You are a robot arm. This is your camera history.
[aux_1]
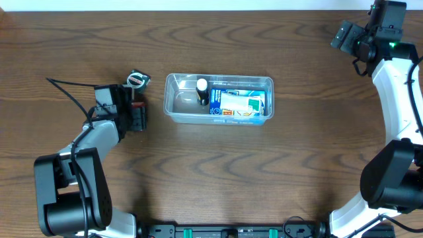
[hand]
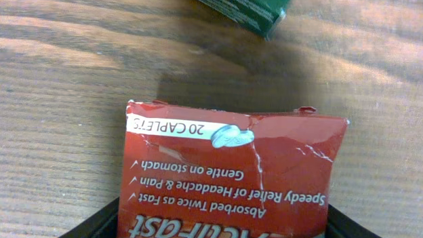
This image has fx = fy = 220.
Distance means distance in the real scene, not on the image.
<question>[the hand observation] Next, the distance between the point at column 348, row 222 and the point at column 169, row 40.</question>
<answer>100 millimeters</answer>
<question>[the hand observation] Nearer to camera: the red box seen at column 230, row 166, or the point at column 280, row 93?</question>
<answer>The red box seen at column 230, row 166</answer>
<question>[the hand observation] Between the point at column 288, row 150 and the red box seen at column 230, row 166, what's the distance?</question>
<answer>18 millimeters</answer>
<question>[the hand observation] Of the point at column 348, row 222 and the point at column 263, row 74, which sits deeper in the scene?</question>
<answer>The point at column 263, row 74</answer>
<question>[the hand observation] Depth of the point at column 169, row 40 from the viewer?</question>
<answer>106 millimeters</answer>
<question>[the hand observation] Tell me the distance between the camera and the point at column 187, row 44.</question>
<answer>106 millimeters</answer>
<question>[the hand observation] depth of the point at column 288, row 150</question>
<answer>65 millimeters</answer>
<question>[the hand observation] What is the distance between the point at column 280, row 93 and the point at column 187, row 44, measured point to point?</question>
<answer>50 millimeters</answer>
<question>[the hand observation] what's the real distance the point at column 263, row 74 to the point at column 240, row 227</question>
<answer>69 millimeters</answer>
